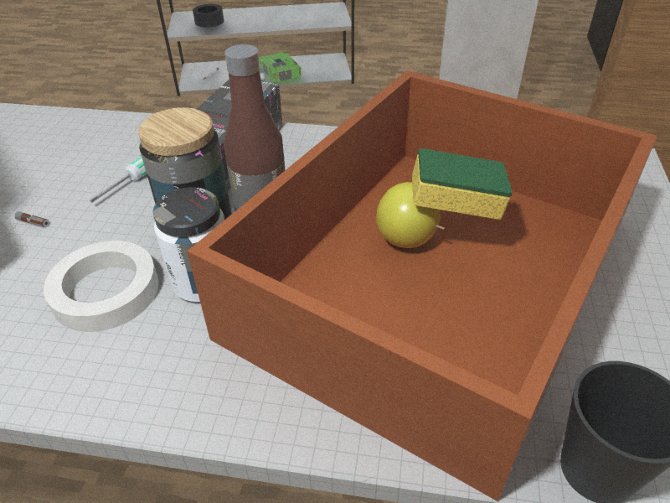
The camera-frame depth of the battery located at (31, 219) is 70.4 cm.
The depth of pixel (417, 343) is 56.3 cm.
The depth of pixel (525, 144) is 69.1 cm.
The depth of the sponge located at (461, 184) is 57.7 cm.
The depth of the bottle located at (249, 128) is 55.5 cm.
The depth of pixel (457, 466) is 45.4 cm.
